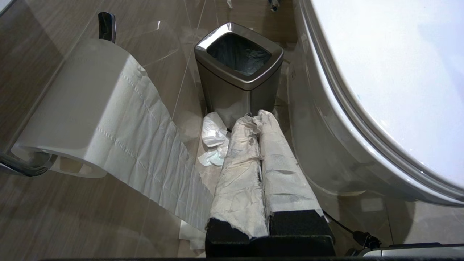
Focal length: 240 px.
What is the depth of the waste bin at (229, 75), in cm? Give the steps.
Actual size ≈ 24.2 cm
Opposite edges: (201, 82), (281, 63)
Size in the image = √((281 − 201)² + (82 − 63)²) = 82 px
Depth = focal length × actual size / size in the image = 240 × 24.2 / 82 = 70.8 cm
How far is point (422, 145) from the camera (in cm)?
32.0
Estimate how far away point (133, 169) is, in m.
0.208
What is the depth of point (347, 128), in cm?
37.7
